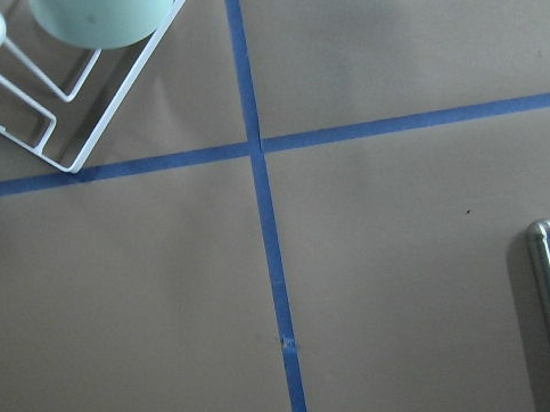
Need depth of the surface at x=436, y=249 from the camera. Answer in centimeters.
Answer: About 36.7 centimeters.
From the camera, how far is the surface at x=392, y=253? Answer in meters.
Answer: The depth is 0.365 meters.
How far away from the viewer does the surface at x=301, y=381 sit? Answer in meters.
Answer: I'd say 0.356 meters.
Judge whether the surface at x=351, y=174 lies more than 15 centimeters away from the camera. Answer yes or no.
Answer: yes
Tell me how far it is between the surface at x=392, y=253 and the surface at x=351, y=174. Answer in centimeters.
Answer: ~6.0 centimeters
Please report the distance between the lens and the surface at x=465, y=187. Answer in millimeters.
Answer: Close to 371 millimeters.
